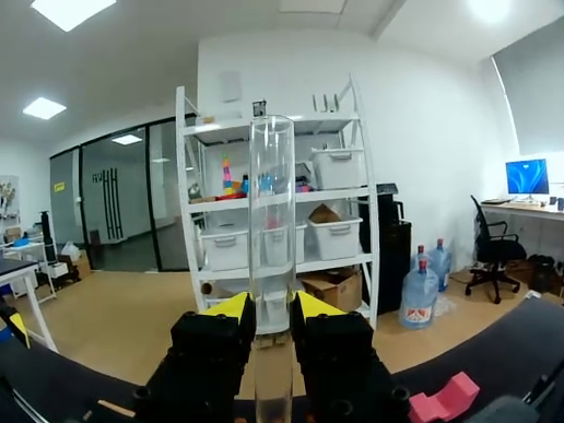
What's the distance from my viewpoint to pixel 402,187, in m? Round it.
1.8
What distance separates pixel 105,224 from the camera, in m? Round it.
3.0
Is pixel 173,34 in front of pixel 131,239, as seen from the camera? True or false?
True.
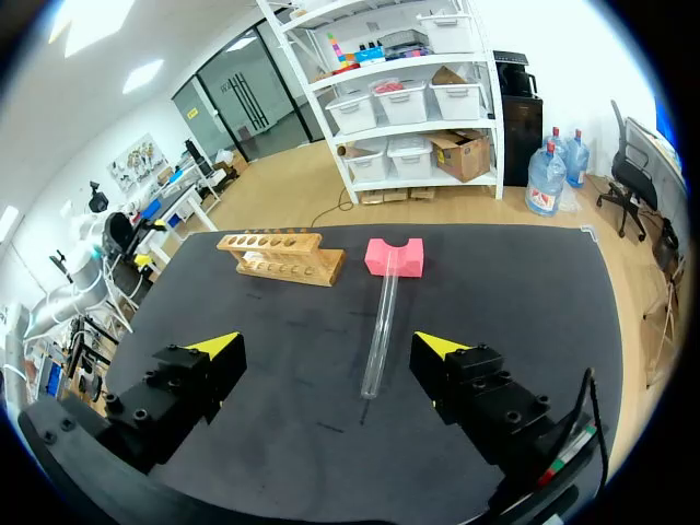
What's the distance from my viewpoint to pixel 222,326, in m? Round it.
0.4
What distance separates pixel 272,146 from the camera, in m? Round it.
3.7
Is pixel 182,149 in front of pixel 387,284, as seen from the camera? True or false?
False.
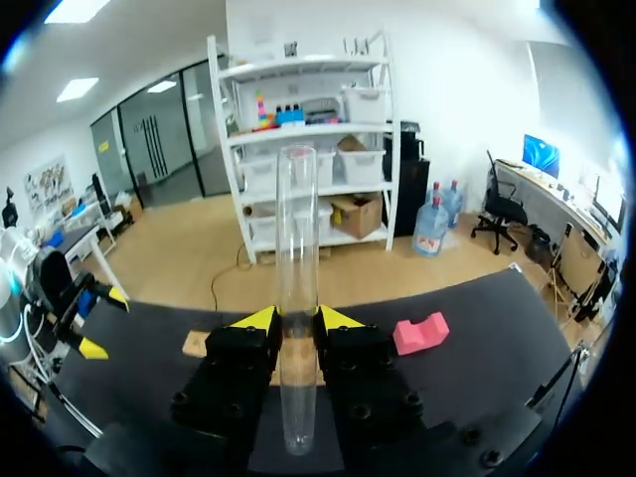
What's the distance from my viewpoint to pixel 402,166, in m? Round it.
1.4
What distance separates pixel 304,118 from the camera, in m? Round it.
1.2
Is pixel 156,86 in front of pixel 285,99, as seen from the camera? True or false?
False.
